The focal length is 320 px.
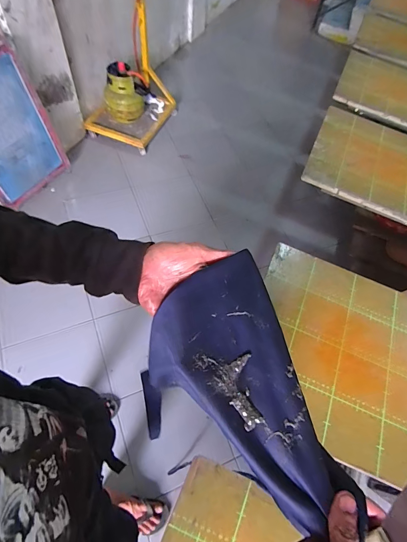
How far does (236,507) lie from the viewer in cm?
48.9

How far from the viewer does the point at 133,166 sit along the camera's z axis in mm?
2061

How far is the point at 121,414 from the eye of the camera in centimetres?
133.4

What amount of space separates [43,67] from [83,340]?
133.4 cm

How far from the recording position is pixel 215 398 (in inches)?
12.06

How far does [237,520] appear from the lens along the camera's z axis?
481 mm

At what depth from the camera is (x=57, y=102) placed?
1780 millimetres

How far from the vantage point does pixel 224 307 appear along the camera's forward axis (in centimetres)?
34.3

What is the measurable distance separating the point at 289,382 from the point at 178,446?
1186mm

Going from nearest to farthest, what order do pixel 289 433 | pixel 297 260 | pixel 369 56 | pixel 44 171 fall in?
pixel 289 433 < pixel 297 260 < pixel 369 56 < pixel 44 171

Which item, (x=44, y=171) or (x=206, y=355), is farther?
(x=44, y=171)

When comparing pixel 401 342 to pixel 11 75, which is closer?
pixel 401 342

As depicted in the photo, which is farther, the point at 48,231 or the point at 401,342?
the point at 401,342

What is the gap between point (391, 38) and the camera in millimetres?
1293

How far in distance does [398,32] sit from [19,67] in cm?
166.5

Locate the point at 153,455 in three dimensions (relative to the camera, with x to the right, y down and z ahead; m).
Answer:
(-0.197, 0.752, 1.309)

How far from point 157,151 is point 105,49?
666 millimetres

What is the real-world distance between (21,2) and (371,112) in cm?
149.7

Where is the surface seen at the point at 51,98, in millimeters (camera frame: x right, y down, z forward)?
(-805, -922, 1736)

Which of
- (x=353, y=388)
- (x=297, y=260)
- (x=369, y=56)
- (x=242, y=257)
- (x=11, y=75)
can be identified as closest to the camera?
(x=242, y=257)

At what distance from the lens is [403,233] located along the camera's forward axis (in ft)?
5.26

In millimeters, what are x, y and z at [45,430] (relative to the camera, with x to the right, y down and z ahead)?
(-186, 191, 392)

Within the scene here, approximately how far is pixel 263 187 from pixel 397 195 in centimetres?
123.0
